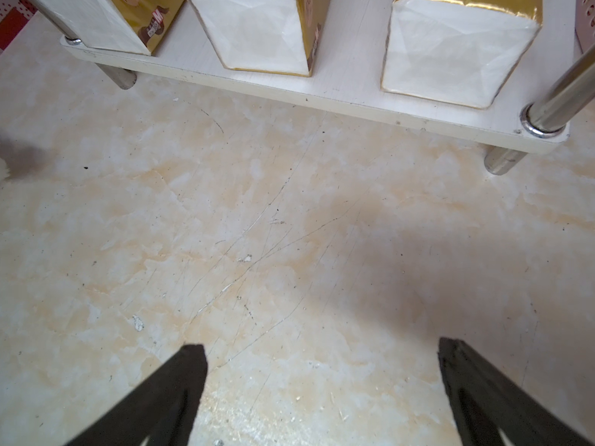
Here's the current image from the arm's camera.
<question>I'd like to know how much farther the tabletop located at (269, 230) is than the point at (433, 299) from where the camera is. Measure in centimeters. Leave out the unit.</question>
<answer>4.8</answer>
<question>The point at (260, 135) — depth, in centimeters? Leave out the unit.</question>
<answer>30.2</answer>
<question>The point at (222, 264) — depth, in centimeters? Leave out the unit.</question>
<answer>26.6</answer>
